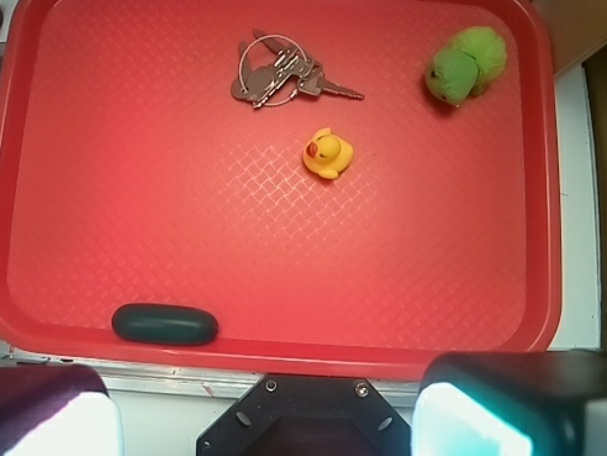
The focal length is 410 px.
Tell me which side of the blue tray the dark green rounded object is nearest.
The tray is red, not blue, and the dark green object is nearest its bottom edge, toward the left.
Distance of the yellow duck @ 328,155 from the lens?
29.9 cm
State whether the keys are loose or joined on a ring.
Joined on a ring
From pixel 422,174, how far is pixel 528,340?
14.0 cm
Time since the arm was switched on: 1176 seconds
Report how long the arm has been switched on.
1176 seconds
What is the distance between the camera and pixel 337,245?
30.5 cm
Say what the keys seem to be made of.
Metal
